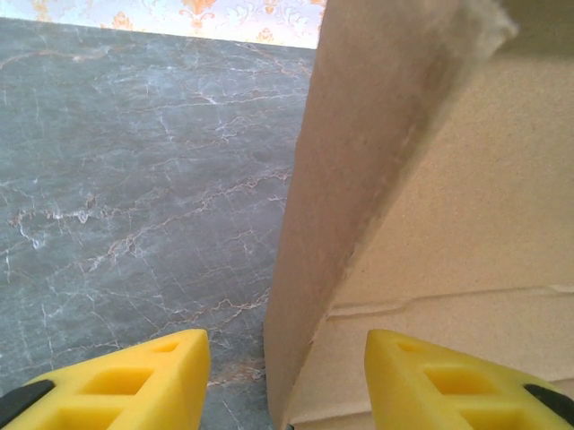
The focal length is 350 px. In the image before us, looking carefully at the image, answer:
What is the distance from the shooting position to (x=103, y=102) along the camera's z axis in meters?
0.260

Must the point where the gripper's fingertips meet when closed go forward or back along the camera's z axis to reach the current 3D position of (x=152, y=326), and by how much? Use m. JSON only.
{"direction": "forward", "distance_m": 0.076}

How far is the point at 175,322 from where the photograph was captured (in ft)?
0.567

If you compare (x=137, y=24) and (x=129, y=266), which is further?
(x=137, y=24)

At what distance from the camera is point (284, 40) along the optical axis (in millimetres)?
382

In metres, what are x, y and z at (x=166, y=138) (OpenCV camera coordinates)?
(-0.082, -0.055, 0.249)

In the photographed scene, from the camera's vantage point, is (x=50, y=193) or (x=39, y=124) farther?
(x=39, y=124)

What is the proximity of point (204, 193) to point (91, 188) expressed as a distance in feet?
0.219

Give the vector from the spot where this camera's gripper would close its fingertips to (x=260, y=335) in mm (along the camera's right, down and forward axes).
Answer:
(-12, 25, 83)

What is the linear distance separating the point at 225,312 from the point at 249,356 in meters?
0.025

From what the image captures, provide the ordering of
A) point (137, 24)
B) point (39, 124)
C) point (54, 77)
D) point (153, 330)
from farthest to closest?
point (137, 24) > point (54, 77) > point (39, 124) > point (153, 330)

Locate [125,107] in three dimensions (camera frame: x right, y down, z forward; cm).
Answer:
(-11.7, -8.0, 26.1)

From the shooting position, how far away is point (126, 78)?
0.928ft

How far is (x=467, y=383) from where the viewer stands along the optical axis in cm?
7.0

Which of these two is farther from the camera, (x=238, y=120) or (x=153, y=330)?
(x=238, y=120)

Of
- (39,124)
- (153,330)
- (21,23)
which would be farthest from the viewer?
(21,23)

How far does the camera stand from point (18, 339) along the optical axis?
156mm

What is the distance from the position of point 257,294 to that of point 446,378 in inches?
5.05

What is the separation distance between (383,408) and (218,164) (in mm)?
193

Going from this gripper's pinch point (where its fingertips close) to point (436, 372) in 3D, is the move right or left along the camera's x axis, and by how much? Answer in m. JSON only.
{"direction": "right", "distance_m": 0.030}

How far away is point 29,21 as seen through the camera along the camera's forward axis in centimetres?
30.7

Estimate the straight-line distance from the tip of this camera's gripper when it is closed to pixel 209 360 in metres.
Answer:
0.022

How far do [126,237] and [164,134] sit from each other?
0.089 meters

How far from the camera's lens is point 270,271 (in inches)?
7.86

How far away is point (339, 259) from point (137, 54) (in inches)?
12.26

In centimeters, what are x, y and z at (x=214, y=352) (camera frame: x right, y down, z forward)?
(-3.2, 6.5, 16.8)

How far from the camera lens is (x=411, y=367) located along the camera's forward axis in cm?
6.9
